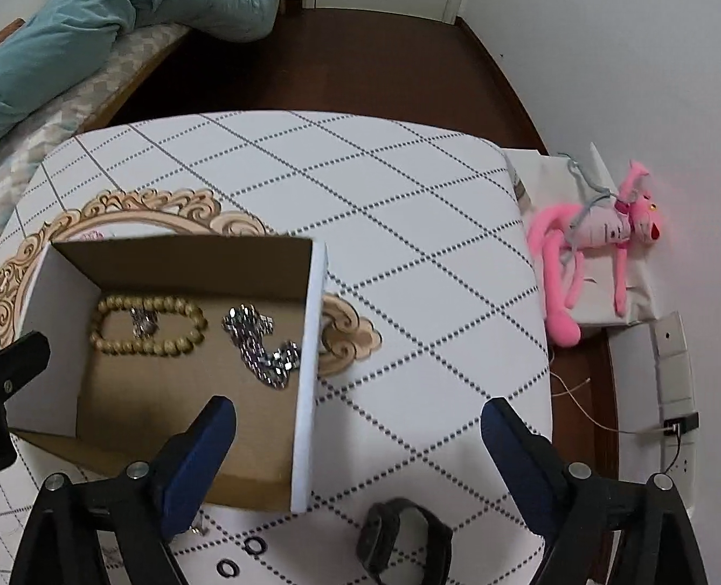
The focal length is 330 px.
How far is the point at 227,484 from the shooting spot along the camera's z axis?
145 mm

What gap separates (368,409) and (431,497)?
0.069 m

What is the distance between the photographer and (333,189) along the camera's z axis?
25.5 centimetres

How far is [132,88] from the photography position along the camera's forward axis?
0.463m

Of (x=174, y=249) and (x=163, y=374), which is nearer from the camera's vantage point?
(x=174, y=249)

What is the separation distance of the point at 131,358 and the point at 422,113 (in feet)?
3.679

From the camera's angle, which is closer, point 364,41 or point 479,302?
point 479,302

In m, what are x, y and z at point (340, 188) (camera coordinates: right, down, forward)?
(-0.015, -0.083, 0.256)

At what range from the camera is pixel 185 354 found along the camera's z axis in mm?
188

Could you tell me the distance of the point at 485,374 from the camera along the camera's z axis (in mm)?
204

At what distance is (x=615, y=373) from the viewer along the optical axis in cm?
59.1

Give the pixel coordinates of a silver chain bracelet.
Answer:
(261, 345)

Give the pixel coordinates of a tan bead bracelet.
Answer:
(150, 326)

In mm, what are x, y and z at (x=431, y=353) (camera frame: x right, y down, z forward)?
(45, 39, 207)

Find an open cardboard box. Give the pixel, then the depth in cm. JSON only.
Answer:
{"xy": [306, 375], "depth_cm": 12.5}

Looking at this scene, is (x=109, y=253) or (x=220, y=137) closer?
(x=109, y=253)

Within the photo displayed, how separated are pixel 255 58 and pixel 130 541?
155.0 cm

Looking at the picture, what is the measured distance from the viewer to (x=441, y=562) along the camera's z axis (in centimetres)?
13.7

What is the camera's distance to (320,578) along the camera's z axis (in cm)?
14.1

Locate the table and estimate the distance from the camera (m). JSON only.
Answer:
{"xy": [387, 213], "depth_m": 0.249}

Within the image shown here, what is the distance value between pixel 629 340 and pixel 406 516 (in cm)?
69.8

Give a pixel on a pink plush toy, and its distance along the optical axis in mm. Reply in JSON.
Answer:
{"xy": [596, 227], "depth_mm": 529}

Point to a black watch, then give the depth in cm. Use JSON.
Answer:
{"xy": [406, 550], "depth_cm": 15.4}
